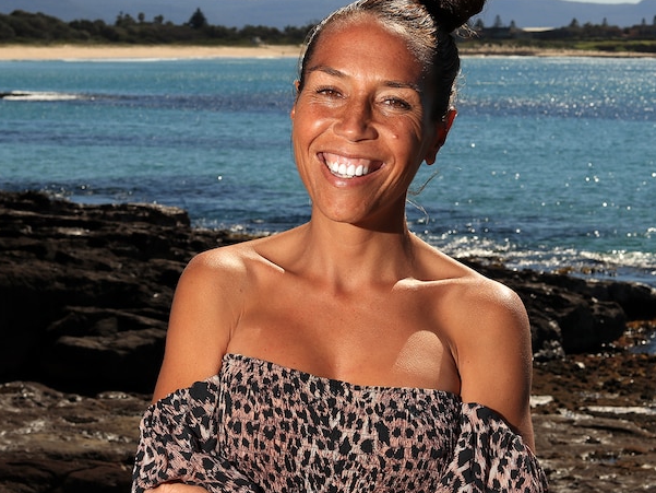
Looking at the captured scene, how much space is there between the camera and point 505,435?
271cm

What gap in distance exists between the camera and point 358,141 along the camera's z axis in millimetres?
2813

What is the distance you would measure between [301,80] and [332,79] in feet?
0.53

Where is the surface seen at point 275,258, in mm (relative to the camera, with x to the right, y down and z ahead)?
(-128, 29, 3052)

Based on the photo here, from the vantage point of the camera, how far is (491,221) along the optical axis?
31.4m

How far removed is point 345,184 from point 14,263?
326 inches

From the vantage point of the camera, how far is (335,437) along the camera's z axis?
275 cm

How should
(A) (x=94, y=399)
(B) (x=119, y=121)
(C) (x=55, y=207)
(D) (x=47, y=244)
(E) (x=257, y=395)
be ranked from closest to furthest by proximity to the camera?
(E) (x=257, y=395) < (A) (x=94, y=399) < (D) (x=47, y=244) < (C) (x=55, y=207) < (B) (x=119, y=121)

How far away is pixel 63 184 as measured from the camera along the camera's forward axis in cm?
3867

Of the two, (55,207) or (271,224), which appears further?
(271,224)

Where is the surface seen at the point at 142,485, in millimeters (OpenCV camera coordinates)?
(-415, 535, 2801)

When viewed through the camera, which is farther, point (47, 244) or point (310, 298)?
point (47, 244)

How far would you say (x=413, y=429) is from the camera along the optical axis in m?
2.73

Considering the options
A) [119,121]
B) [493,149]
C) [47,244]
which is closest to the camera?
[47,244]

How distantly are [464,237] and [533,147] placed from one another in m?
35.9

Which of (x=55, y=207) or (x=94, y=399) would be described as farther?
(x=55, y=207)

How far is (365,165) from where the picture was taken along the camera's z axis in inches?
111

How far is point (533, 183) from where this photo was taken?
43.2 meters

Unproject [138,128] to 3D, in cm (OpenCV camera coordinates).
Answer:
(-1018, -632, 6726)

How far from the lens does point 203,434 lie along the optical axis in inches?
109

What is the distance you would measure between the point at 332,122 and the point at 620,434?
7.81 m

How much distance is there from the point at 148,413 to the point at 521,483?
2.74 ft

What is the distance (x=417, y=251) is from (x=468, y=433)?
1.73 feet
